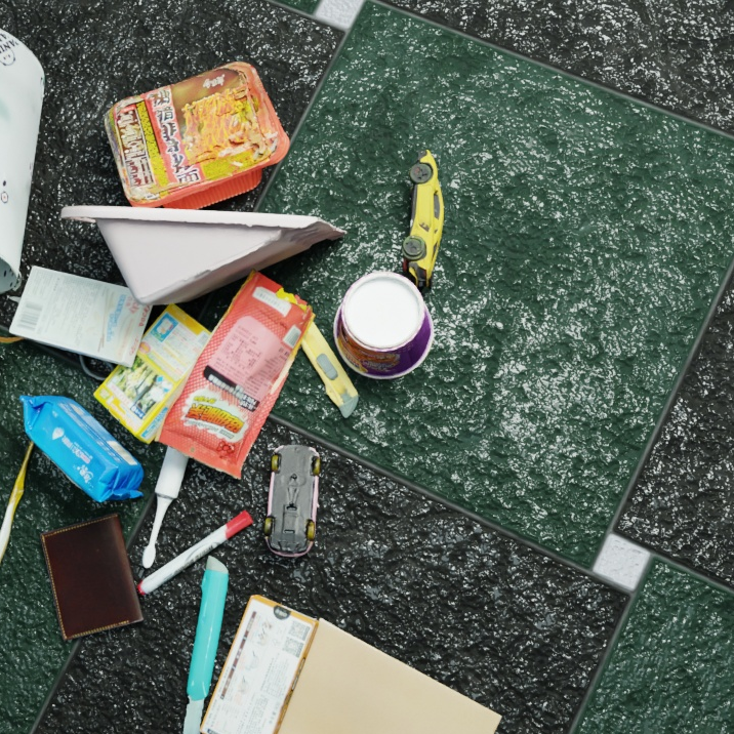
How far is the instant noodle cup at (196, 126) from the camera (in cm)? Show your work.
Edges: (117, 169), (277, 115)
Physical size ≈ 19.1 cm
Size in the image = √((277 - 117)² + (169 - 115)²) = 169 px
Focal length ≈ 940 px
Depth = focal length × physical size / size in the image = 940 × 19.1 / 169 = 106.2 cm
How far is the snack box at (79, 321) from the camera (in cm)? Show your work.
Edges: (18, 298), (143, 333)
Physical size ≈ 14.7 cm
Size in the image = √((143 - 18)² + (333 - 298)²) = 130 px
Depth = focal length × physical size / size in the image = 940 × 14.7 / 130 = 106.3 cm
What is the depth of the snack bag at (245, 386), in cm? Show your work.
Edges: (279, 284), (194, 459)
Physical size ≈ 20.9 cm
Size in the image = √((279 - 194)² + (459 - 284)²) = 195 px
Depth = focal length × physical size / size in the image = 940 × 20.9 / 195 = 100.7 cm
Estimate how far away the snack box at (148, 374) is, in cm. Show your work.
Edges: (202, 326), (119, 423)
Physical size ≈ 14.2 cm
Size in the image = √((202 - 119)² + (423 - 326)²) = 128 px
Depth = focal length × physical size / size in the image = 940 × 14.2 / 128 = 104.3 cm
